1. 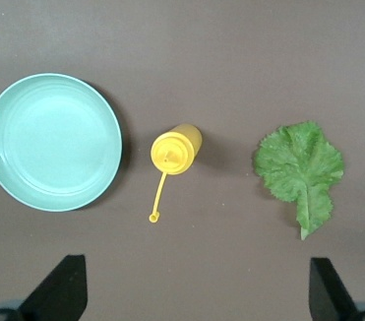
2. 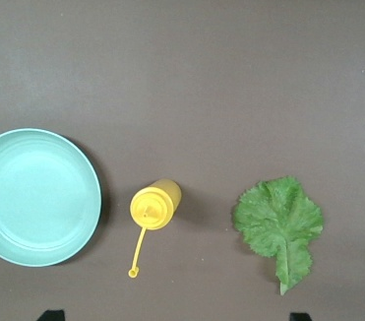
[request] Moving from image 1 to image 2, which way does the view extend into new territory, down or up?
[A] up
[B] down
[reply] A
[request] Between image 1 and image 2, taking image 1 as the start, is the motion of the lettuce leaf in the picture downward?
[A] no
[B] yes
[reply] B
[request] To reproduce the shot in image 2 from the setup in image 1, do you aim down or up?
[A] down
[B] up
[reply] B
